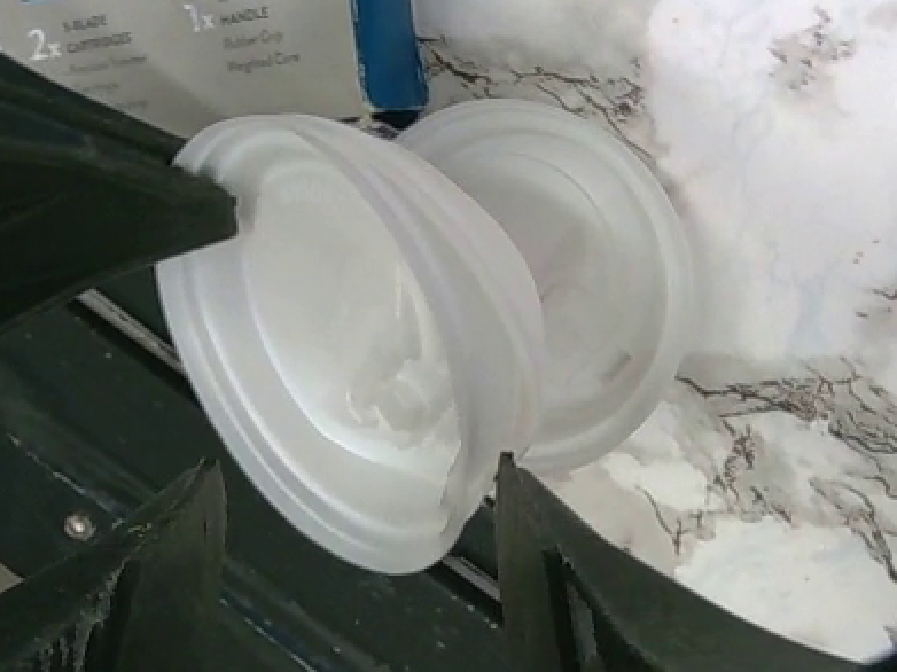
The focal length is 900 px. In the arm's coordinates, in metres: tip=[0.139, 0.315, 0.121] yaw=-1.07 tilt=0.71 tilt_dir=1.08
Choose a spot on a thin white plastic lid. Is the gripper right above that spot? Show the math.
Thin white plastic lid: pixel (359, 338)
Going straight down, the gripper lands at: (424, 436)
Gap right in the picture: about -0.017 m
Gap up in the picture: about 0.016 m
Picture right, in the arm's axes = (cos(yaw), sin(yaw)) = (cos(-1.07), sin(-1.07)) = (0.480, -0.877)
Picture up, in the arm's axes = (-sin(yaw), cos(yaw)) = (0.877, 0.480)
Move = gap right * picture right + gap up * picture up = -0.017 * (0.480, -0.877) + 0.016 * (0.877, 0.480) = (0.006, 0.023) m
Goal = tip + move = (0.139, 0.315) + (0.006, 0.023) = (0.145, 0.338) m
Distance to move = sqrt(0.006^2 + 0.023^2) = 0.024 m
Lined up (within 0.02 m)? 0.024 >= 0.02, so no
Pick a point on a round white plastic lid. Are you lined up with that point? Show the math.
Round white plastic lid: pixel (588, 216)
Going straight down, the gripper lands at: (424, 436)
Gap right in the picture: about 0.013 m
Gap up in the picture: about 0.035 m
Picture right, in the arm's axes = (cos(yaw), sin(yaw)) = (cos(-1.07), sin(-1.07)) = (0.480, -0.877)
Picture up, in the arm's axes = (-sin(yaw), cos(yaw)) = (0.877, 0.480)
Move = gap right * picture right + gap up * picture up = 0.013 * (0.480, -0.877) + 0.035 * (0.877, 0.480) = (0.037, 0.005) m
Goal = tip + move = (0.139, 0.315) + (0.037, 0.005) = (0.176, 0.320) m
Distance to move = sqrt(0.037^2 + 0.005^2) = 0.037 m
Lined up (within 0.02 m)? 0.037 >= 0.02, so no
